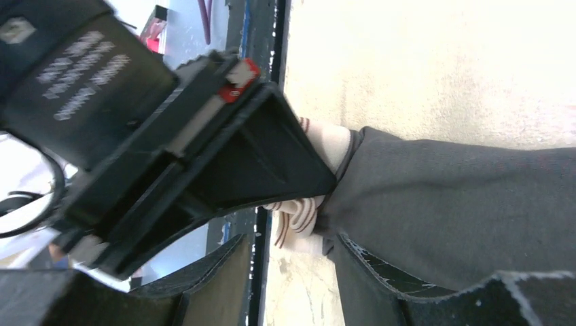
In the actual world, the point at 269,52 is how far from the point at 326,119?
From the point at 269,52 to the point at 326,119 it is 11.5 centimeters.

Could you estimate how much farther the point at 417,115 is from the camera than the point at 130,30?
Behind the point at 130,30, at a greater camera distance, sits the point at 417,115, by 4.4 centimeters.

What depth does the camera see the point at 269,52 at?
The point at 269,52 appears at a camera distance of 28.5 centimeters.

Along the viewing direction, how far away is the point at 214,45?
The estimated depth of the point at 214,45 from the camera is 40.0 centimeters.

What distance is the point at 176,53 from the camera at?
The point at 176,53 appears at a camera distance of 57.9 centimeters.

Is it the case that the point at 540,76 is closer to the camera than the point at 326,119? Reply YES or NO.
YES

